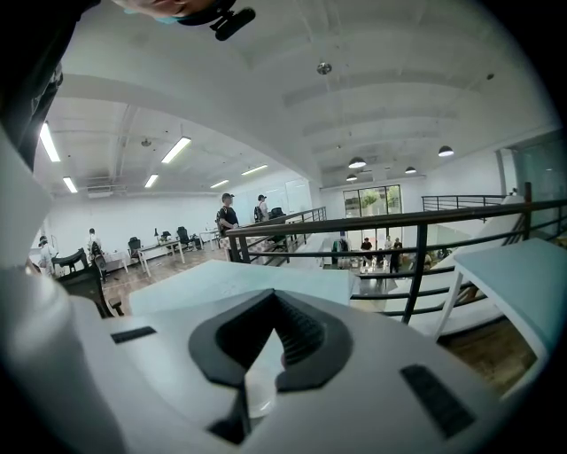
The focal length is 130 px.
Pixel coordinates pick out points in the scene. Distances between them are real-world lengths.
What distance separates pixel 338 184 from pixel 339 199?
0.674 meters

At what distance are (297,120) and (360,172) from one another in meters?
3.763

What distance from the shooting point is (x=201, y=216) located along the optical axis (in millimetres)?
5204

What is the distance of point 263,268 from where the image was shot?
0.887 meters

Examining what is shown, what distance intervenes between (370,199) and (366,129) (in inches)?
117.73

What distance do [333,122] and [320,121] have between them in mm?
391

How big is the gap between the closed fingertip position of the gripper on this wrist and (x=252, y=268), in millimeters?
859

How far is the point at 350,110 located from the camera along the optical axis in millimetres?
2463

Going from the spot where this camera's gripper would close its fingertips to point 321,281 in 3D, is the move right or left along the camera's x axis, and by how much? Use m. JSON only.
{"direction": "right", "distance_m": 0.226}

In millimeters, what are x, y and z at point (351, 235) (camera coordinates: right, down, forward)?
(3518, 425, 5842)

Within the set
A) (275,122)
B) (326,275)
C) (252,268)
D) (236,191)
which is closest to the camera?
(326,275)

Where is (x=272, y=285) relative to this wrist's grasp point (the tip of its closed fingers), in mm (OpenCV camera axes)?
(-15, 251, 545)

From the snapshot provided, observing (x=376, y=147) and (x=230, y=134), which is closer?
(x=230, y=134)

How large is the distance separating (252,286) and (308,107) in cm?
367.1

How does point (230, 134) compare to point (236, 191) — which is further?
point (236, 191)

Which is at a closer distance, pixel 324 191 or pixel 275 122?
pixel 275 122

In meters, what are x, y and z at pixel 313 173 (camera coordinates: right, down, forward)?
(1.227, -1.790, 4.258)

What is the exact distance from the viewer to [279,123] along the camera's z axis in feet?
7.328

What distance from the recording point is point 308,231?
908 millimetres

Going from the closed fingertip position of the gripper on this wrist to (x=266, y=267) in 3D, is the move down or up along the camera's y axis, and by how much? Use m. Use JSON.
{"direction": "down", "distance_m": 0.228}

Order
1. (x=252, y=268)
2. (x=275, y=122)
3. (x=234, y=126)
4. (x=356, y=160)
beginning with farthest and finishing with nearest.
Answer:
(x=356, y=160), (x=275, y=122), (x=234, y=126), (x=252, y=268)

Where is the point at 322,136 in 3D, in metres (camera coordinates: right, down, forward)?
(1.412, -2.790, 3.611)

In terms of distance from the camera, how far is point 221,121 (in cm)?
113.0

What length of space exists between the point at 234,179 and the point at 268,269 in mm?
5192

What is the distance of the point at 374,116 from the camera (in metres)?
2.541

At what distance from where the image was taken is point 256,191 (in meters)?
4.940

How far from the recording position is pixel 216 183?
5.441 meters
